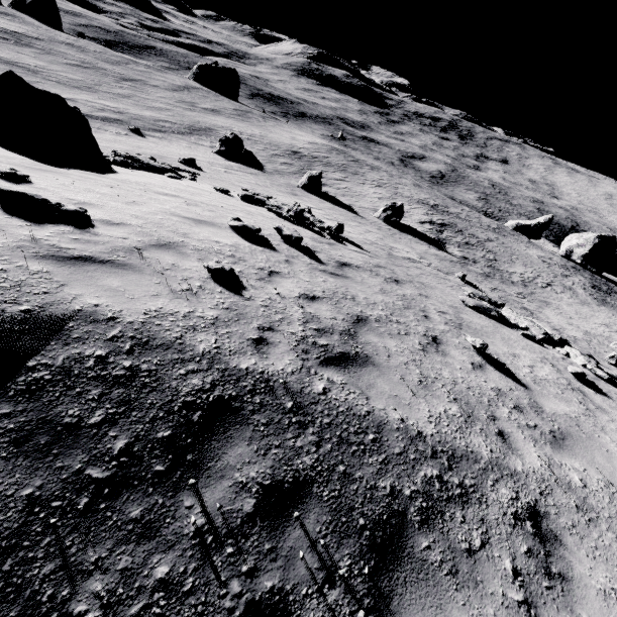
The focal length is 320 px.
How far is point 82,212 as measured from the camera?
18.8 ft

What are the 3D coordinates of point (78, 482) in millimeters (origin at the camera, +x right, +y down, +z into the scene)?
(-1867, 1405, 2602)

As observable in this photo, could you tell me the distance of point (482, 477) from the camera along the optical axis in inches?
168

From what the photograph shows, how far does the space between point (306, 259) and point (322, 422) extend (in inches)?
239

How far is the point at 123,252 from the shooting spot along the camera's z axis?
5237mm

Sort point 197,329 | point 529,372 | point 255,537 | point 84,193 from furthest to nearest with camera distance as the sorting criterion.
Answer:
point 529,372
point 84,193
point 197,329
point 255,537

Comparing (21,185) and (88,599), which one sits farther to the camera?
(21,185)

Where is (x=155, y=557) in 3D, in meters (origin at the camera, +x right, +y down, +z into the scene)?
(-1.18, 1.91, 2.48)

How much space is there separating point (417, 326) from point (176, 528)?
6674 millimetres

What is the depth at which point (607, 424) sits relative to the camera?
6963 millimetres

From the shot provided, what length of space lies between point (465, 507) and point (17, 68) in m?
63.8

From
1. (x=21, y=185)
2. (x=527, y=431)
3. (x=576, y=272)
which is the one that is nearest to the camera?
(x=527, y=431)

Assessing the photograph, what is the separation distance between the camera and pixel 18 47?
50.4m

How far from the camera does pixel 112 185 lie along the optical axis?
29.4 ft

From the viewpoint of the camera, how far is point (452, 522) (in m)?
3.64

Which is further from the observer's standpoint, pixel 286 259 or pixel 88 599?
pixel 286 259

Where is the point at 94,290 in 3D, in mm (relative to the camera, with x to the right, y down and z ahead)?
(-2697, -232, 4025)

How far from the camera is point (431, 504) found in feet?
12.2

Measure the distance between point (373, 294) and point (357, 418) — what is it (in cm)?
506

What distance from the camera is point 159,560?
2.47 m

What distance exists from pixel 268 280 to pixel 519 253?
44.2 meters

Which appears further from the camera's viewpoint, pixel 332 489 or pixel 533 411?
pixel 533 411

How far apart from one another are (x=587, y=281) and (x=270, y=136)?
49928 mm
